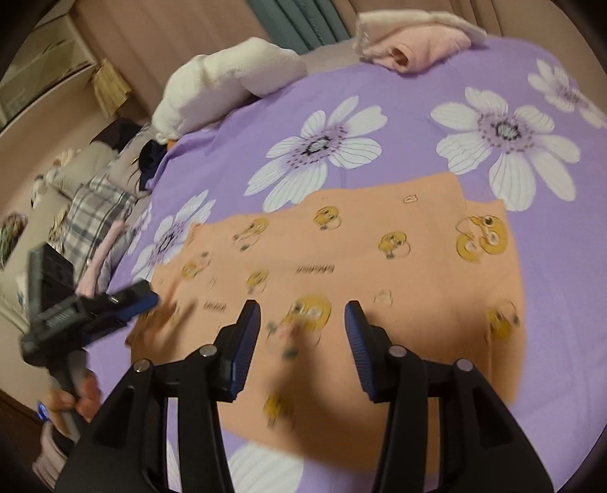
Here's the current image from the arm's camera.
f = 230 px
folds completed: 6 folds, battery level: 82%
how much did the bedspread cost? can't tell from a photo
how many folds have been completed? 6 folds have been completed.
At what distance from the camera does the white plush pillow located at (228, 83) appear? 422 mm
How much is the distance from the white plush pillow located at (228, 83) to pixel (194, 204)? 295 mm
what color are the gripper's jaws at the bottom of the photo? black
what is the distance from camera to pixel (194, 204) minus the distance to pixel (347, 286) 274 mm
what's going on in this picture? a gripper is held over a folded cloth with cartoon prints, lying on a floral bedspread, with a hand holding another gripper at the left.
